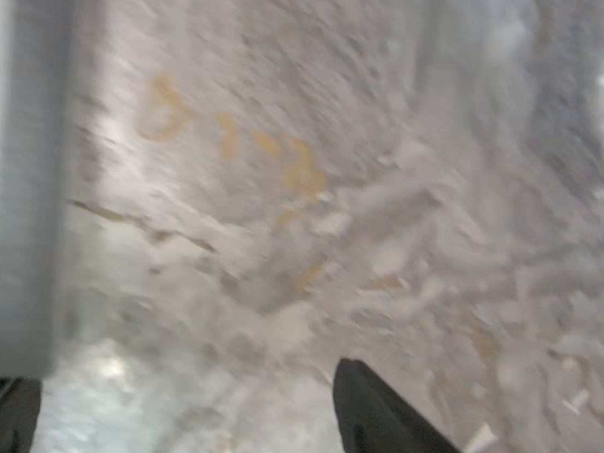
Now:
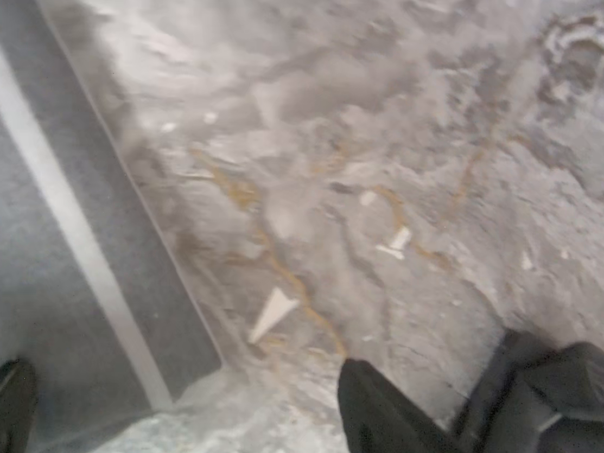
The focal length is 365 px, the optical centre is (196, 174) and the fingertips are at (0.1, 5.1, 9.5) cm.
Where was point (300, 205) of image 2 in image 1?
[522, 362]
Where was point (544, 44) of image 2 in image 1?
out of view
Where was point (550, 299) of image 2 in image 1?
out of view
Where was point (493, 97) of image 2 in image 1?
out of view
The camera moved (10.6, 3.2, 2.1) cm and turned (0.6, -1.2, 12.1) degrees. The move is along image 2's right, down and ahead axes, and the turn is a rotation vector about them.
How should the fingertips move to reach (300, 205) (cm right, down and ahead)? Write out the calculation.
Same point in image 1: (522, 362)
Lens distortion: small
Corrected for the turn = (522, 362) rotated by (-0.6, 1.2, -12.1) degrees = (571, 295)
Parallax in x = 571 - 300 = 271 px
Pixels from centre = 571 - 196 = 375 px
Depth = (focal length * move right - pixels from centre * move ahead) / parallax = (365 * 10.6 - 375 * 2.1) / 271 = (3869 - 787.5) / 271 = 3081.5 / 271 = 11.4 cm
Right of the camera = (x - centre x) * depth / focal length = (300 - 196) * 11.4 / 365 = 3.2 cm
Down from the camera = (y - centre y) * depth / focal length = (205 - 174) * 11.4 / 365 = 1.0 cm
From the fingertips = (right, down, depth) - fingertips = (3.2, 1.0, 11.4) - (0.1, 5.1, 9.5) = (3.1, -4.1, 1.9) cm
Between the fingers? no
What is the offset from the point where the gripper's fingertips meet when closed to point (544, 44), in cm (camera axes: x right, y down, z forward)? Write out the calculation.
Same point in image 1: out of view, so can't triangulate
Estimated depth: about 13.0 cm
Right of the camera: about 12.4 cm
Down from the camera: about -4.3 cm
From the fingertips = (right, down, depth) - fingertips = (12.4, -4.3, 13.0) - (0.1, 5.1, 9.5) = (12.3, -9.4, 3.5) cm
Between the fingers? no
